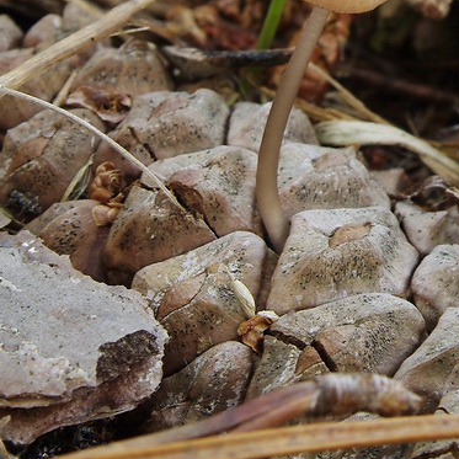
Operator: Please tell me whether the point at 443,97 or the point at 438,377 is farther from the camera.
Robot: the point at 443,97
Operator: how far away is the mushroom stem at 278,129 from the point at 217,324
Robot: 2.0 centimetres
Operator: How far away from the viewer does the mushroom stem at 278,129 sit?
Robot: 12.4 centimetres
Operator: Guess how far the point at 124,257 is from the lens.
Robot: 12.4 centimetres
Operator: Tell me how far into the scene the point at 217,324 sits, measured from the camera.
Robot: 11.9 centimetres
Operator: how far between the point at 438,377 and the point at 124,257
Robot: 3.3 centimetres
